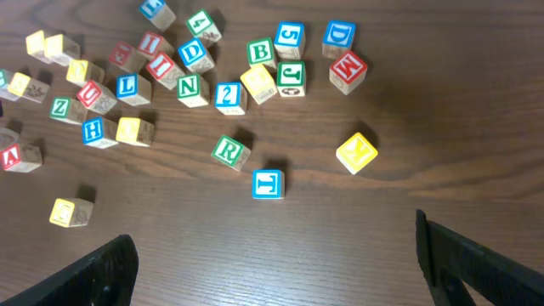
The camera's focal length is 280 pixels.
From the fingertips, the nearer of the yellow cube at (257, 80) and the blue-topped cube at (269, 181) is the blue-topped cube.
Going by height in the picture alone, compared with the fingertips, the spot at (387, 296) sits lower.
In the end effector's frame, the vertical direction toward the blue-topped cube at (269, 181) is down.
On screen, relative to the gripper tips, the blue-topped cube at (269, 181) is higher.
